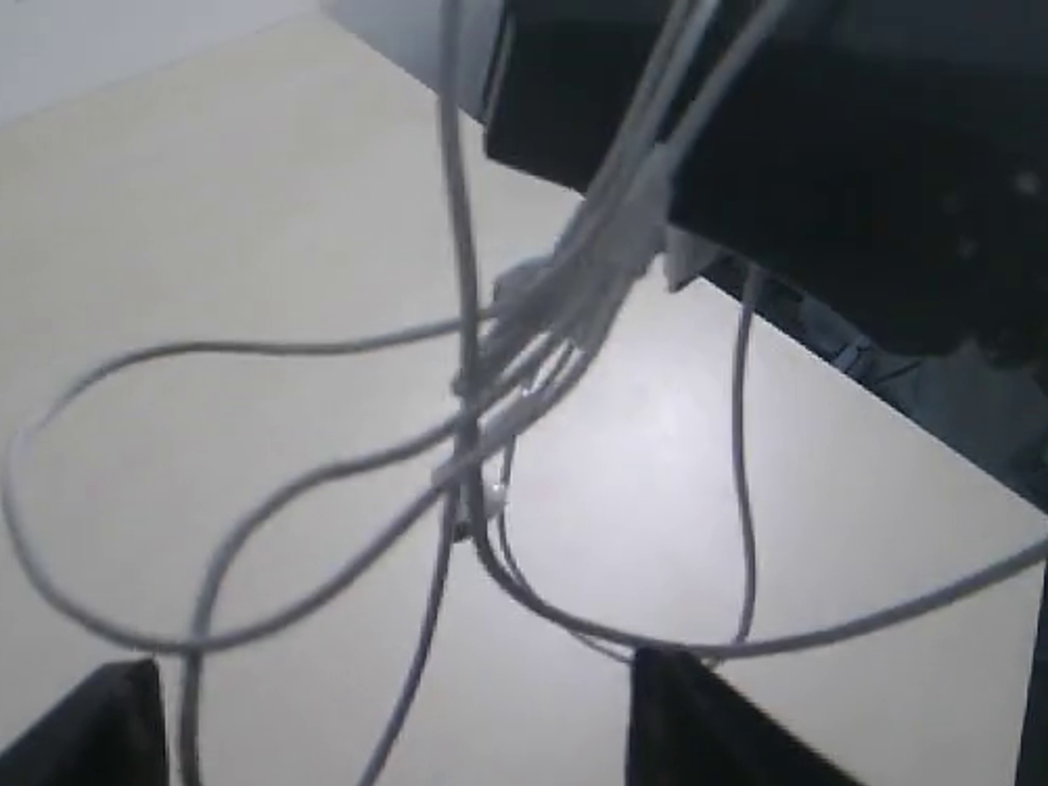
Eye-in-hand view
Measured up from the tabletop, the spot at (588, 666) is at 0 in.
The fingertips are 12 in off the tabletop.
